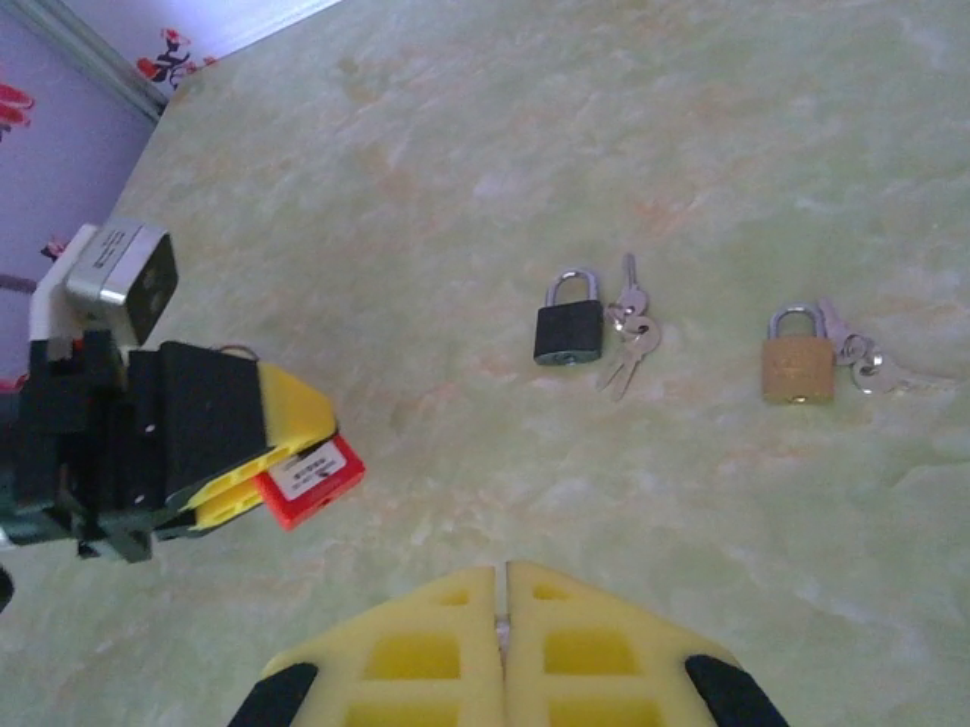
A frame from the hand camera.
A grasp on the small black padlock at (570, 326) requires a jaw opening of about 3.2 cm.
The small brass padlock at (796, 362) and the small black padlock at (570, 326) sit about 9.8 cm from each other.
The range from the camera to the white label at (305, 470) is 23.7 cm.
